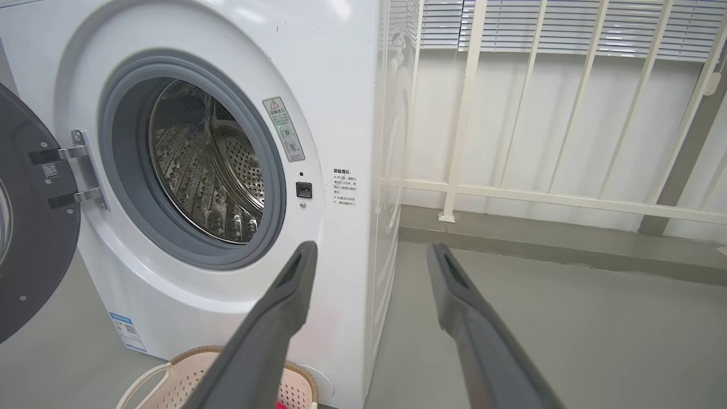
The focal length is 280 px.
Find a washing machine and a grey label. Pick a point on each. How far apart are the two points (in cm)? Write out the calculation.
Washing machine: at (205, 118), depth ≈ 70.0 cm
Grey label: at (274, 104), depth ≈ 34.7 cm
Gap in the image plane ≈ 29.5 cm
Depth gap = 70.0 - 34.7 = 35.3 cm
Distance = sqrt(gap in the image plane^2 + depth gap^2) = sqrt(29.5^2 + 35.3^2) = 46.0 cm
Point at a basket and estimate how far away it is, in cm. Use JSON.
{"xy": [185, 368], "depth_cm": 49.3}
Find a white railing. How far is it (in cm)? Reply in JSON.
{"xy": [452, 188], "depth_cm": 113.2}
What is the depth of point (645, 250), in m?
1.067
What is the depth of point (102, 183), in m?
0.472
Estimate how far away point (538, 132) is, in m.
1.077
